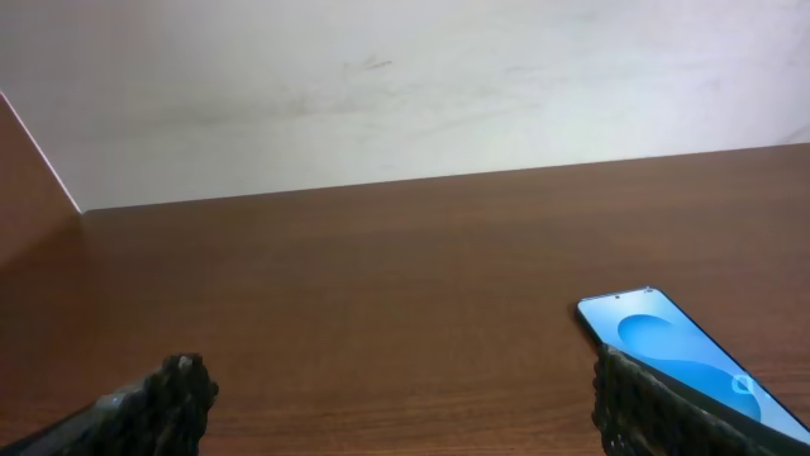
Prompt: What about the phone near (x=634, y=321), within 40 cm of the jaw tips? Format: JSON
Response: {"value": true}

